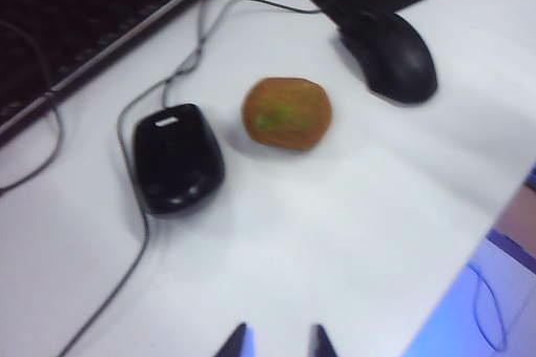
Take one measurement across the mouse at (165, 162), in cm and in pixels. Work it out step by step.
True size ≈ 5.7 cm
Edge pixels: (135, 173), (217, 144)
Apparent size = √((217 - 135)² + (173 - 144)²) = 87 px
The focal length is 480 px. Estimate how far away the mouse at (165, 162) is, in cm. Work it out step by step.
Depth = focal length · true size / apparent size = 480 · 5.7 / 87 = 31.4 cm
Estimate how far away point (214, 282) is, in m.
0.31
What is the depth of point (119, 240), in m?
0.32
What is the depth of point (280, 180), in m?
0.36
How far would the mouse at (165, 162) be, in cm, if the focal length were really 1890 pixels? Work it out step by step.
Depth = focal length · true size / apparent size = 1890 · 5.7 / 87 = 123.8 cm
